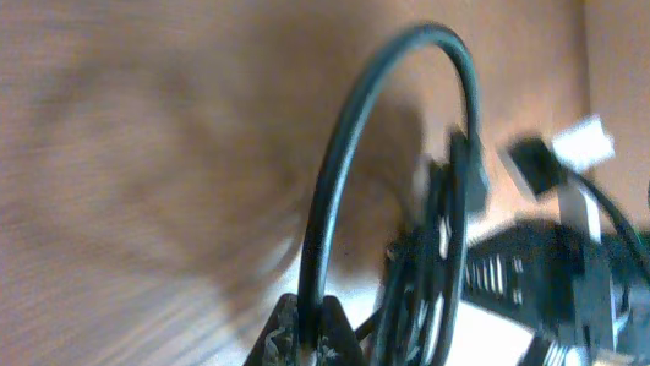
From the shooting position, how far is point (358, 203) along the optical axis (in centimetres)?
25.5

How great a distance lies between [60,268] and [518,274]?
0.251m

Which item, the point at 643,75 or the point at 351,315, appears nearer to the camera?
the point at 351,315

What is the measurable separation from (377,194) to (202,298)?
5.36 inches

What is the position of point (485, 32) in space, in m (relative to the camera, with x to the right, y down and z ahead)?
(0.159, -0.149, 0.392)

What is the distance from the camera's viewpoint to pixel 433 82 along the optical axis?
321 millimetres

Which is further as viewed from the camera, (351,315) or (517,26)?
(517,26)

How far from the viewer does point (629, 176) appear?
77.0 cm

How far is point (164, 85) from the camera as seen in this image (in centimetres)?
16.4

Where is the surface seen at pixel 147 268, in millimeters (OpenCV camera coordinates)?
(-72, 35, 160)

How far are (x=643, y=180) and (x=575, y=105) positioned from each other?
251mm

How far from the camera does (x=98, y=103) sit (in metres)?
0.145

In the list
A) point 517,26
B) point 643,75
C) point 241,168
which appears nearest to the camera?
point 241,168

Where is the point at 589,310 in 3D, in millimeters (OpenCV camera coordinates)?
(157, 76, 238)

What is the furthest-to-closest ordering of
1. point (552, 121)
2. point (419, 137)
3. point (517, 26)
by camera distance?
point (552, 121) > point (517, 26) > point (419, 137)

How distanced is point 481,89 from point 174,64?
0.312m

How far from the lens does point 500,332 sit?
0.436 m

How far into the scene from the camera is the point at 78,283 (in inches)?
5.61

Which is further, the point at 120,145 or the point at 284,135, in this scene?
the point at 284,135

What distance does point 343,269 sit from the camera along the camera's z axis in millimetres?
247

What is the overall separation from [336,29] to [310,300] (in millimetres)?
192

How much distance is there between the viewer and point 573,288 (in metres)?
0.245

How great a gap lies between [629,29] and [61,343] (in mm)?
888
